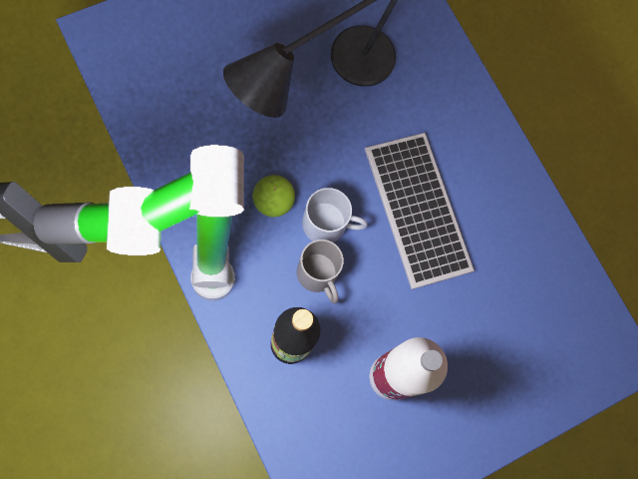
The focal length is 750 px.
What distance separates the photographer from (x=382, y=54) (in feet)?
5.145

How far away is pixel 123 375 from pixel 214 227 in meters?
1.285

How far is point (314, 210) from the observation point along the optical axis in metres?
1.482

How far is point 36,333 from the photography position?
213.8 cm

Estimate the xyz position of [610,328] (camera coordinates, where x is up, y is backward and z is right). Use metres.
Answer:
(-0.176, -1.483, 0.575)

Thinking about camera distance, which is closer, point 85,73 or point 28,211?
point 28,211

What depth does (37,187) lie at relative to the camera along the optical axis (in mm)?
2247

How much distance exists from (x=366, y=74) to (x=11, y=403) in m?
1.348

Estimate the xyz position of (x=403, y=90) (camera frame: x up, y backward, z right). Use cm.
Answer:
(31.2, -157.2, 17.6)

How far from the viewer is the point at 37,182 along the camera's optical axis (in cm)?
225.0

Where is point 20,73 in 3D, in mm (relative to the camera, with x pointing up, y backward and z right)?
(515, -2333, -926)

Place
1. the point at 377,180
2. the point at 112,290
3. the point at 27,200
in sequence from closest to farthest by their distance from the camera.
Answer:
the point at 27,200 < the point at 377,180 < the point at 112,290

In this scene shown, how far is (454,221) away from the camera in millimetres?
1494

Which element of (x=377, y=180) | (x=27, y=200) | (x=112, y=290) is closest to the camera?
(x=27, y=200)

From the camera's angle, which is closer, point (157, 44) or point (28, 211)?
point (28, 211)

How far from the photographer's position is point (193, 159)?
34.35 inches

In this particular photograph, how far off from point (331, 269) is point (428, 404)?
1.024ft

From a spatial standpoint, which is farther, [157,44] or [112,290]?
[112,290]

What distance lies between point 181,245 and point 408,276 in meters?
0.441

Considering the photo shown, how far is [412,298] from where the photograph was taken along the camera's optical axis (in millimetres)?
1459

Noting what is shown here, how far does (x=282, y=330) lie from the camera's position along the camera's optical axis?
1206mm

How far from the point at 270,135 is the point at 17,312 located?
1.075 meters

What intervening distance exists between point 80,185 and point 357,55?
1083 mm
